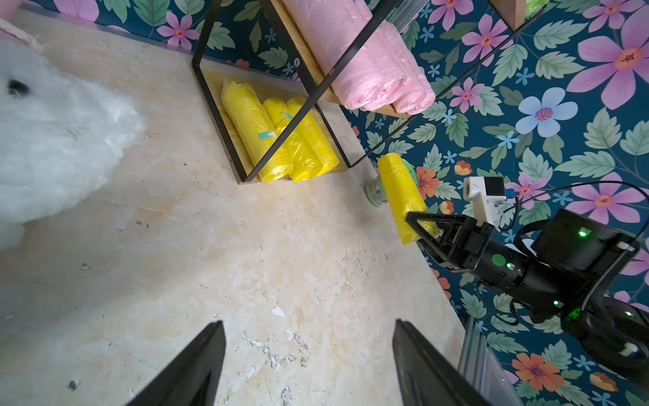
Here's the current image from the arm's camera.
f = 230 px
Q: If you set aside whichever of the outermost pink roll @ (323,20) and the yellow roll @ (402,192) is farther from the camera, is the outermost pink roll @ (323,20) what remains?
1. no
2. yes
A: 2. yes
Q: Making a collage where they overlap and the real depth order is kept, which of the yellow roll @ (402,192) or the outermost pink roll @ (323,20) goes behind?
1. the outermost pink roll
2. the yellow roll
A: 2. the yellow roll
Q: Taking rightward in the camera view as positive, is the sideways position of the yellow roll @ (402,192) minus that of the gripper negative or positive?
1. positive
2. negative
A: 1. positive
